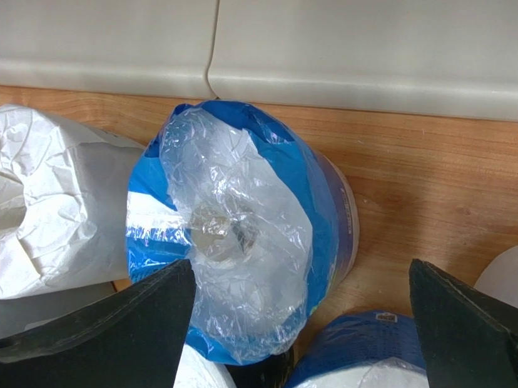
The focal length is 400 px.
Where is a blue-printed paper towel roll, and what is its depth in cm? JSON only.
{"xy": [241, 198], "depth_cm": 15.1}
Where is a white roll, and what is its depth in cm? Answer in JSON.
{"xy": [21, 179], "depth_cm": 20.4}
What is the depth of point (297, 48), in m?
0.259
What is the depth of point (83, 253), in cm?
20.7
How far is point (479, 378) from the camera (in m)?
0.089
